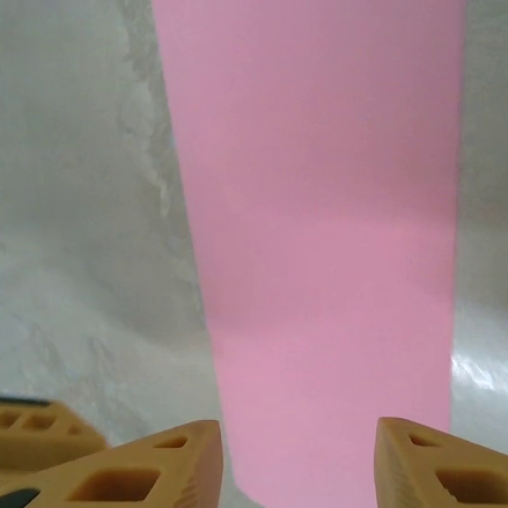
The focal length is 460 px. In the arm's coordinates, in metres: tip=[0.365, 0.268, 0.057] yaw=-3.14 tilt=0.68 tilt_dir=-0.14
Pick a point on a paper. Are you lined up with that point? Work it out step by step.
Paper: pixel (323, 232)
Where the gripper would land, going straight down: (406, 347)
Offset right in the picture ≈ -0.029 m
Offset up in the picture ≈ 0.028 m
Picture right, in the arm's axes = (cos(yaw), sin(yaw)) = (cos(-3.14), sin(-3.14)) = (-1.000, -0.002)
Picture up, in the arm's axes = (-sin(yaw), cos(yaw)) = (0.002, -1.000)
Move = offset right × picture right + offset up × picture up = -0.029 × (-1.000, -0.002) + 0.028 × (0.002, -1.000) = (0.029, -0.028) m
New position = tip + move = (0.365, 0.268) + (0.029, -0.028) = (0.394, 0.240) m
Length of the move = √(0.029² + (-0.028)²) = 0.040 m
Lined up (within 0.02 m)? 0.040 ≥ 0.02, so no
